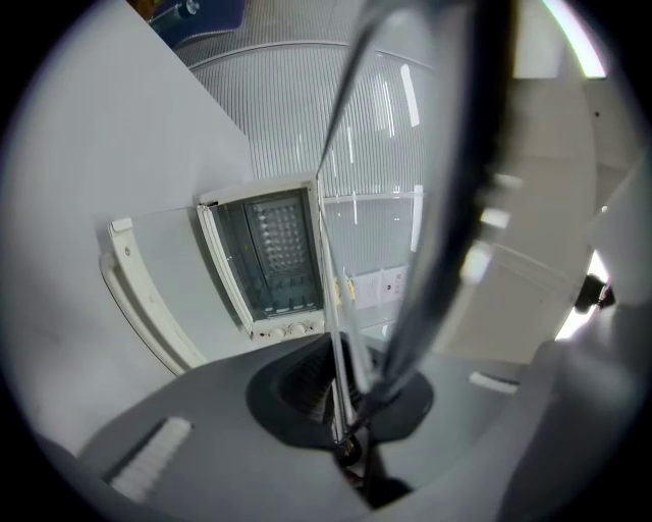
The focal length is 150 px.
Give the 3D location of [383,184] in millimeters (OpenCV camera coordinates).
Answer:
(336, -461, 858)

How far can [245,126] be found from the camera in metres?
0.598

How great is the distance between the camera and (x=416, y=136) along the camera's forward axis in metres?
0.767

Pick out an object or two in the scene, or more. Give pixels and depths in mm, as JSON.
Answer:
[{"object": "oven", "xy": [269, 261], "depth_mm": 566}, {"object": "rack", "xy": [280, 237], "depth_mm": 540}]

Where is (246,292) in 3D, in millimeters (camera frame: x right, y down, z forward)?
(-239, 97, 404)

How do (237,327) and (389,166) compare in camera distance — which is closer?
(237,327)

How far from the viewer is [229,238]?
0.362 meters

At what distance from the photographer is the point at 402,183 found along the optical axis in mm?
875

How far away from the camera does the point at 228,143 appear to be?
1.319 feet

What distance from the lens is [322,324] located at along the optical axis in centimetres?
40.7

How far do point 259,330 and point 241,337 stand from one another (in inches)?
2.02

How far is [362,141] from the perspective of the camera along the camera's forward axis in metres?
0.745

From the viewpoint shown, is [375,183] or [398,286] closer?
[375,183]

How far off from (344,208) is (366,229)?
0.197m

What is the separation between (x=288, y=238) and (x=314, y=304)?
10.33 inches

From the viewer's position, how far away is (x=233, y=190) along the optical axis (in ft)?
0.820

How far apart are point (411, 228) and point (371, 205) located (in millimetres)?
363

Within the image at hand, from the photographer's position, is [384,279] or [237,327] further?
[384,279]
